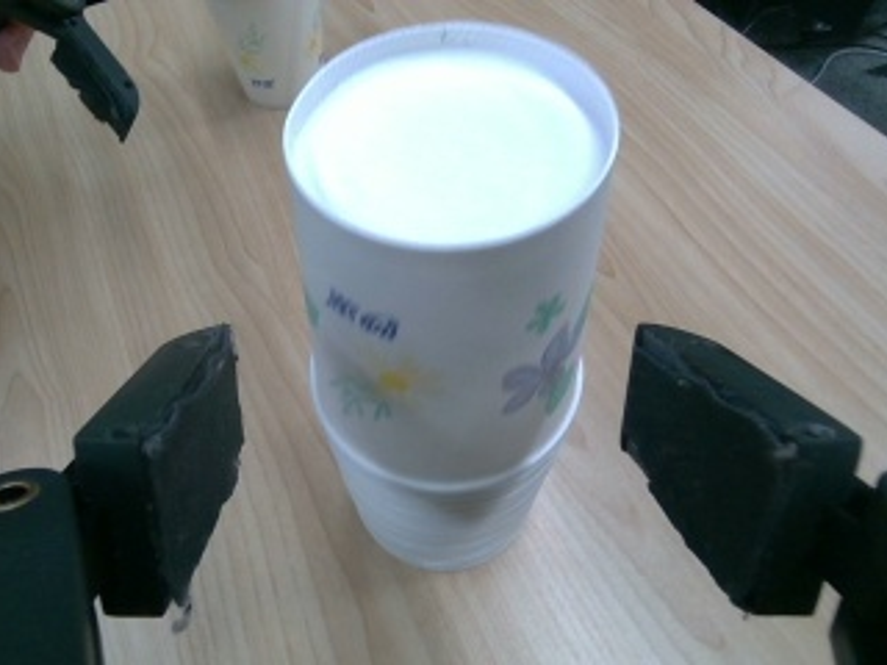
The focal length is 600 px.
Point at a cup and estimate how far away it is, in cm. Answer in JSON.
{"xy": [289, 48], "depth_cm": 34.6}
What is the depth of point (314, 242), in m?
0.104
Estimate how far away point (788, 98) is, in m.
0.350
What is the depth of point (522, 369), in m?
0.117
